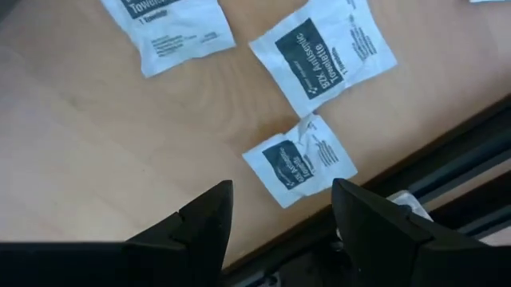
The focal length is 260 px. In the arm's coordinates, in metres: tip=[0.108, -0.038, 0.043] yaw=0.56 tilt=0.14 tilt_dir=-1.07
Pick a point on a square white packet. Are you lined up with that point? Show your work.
Square white packet: pixel (297, 162)
Spot straight below the gripper: (276, 139)
Error right in the picture ~ 0.013 m
Error up in the picture ~ -0.017 m
Picture right, in the arm's axes = (cos(yaw), sin(yaw)) = (cos(0.56), sin(0.56)) = (0.847, 0.531)
Picture up, in the arm's axes = (-sin(yaw), cos(yaw)) = (-0.531, 0.847)
Move = error right * picture right + error up * picture up = 0.013 * (0.847, 0.531) + (-0.017) * (-0.531, 0.847) = (0.020, -0.007) m
Target = tip + move = (0.108, -0.038) + (0.020, -0.007) = (0.128, -0.045) m
Length of the move = sqrt(0.020**2 + (-0.007)**2) = 0.021 m
Lined up (within 0.02 m)? 0.021 >= 0.02, so no
